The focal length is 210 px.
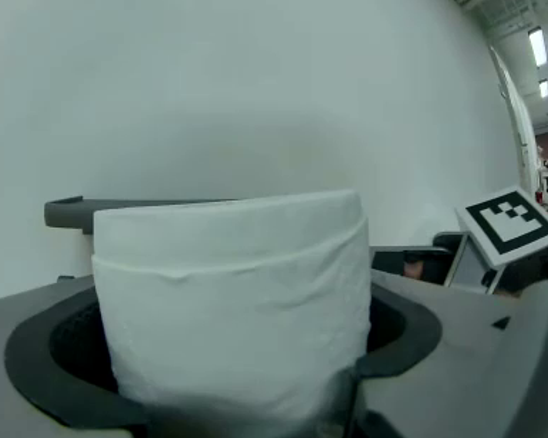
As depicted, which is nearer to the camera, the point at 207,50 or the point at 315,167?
the point at 207,50

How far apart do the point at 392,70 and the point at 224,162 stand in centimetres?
46.0

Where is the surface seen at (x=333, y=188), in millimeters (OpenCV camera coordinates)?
(96, -47, 345)

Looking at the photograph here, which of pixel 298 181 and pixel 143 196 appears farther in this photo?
pixel 298 181

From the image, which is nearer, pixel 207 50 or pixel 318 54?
pixel 207 50

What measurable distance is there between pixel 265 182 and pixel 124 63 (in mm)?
255

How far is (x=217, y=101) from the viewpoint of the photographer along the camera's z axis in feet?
0.814

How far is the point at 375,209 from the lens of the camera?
393 millimetres

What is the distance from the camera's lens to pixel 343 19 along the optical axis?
334 millimetres

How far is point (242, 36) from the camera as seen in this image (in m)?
0.247

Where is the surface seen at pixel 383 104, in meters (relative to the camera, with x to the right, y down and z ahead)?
(0.235, -0.221, 0.389)

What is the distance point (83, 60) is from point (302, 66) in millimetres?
334

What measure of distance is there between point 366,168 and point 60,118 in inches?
18.85

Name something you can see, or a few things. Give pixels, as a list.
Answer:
- full white new roll [232, 289]

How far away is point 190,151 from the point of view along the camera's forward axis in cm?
24.4

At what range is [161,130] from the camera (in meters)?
0.225

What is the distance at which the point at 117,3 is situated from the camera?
157 mm

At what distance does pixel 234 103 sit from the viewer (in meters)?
0.258
